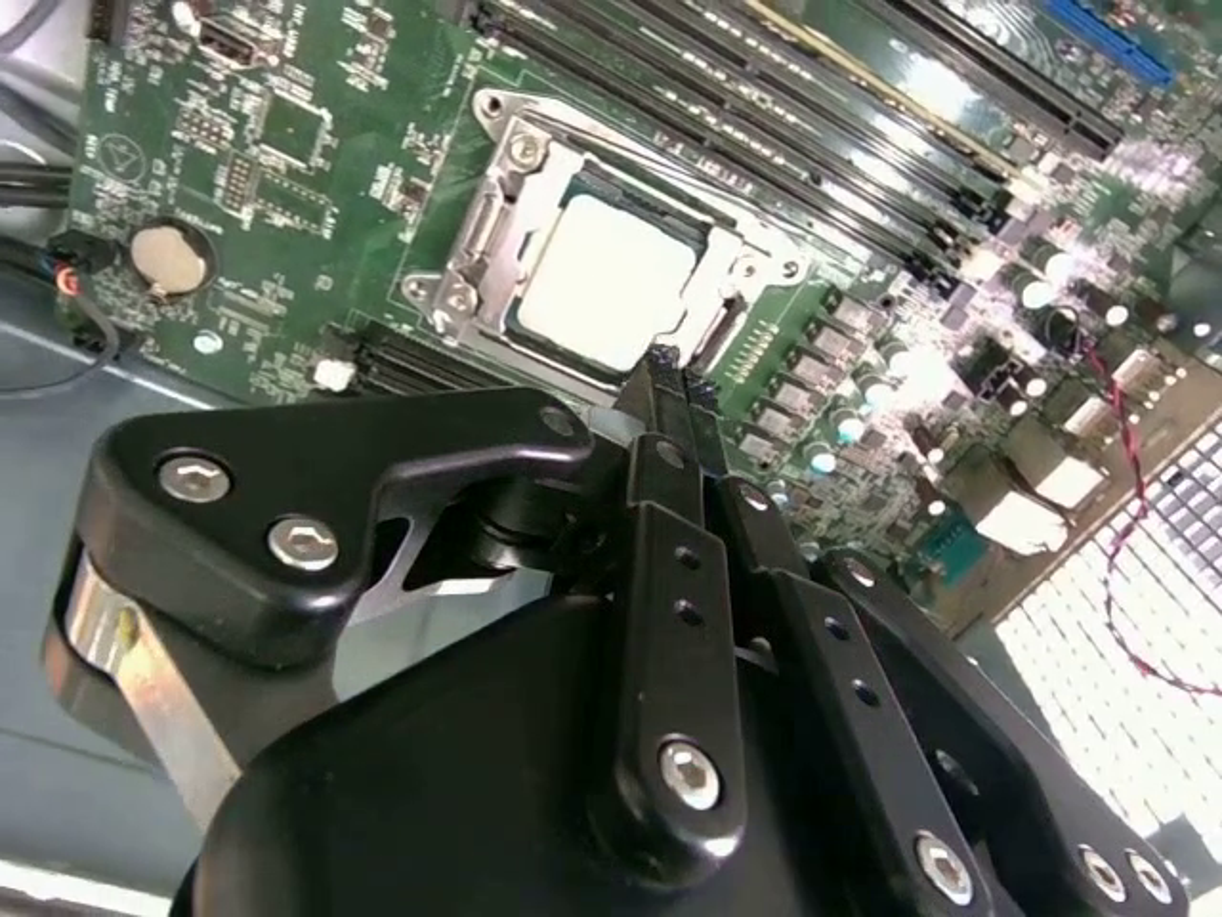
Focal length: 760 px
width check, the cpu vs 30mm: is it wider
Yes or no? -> yes
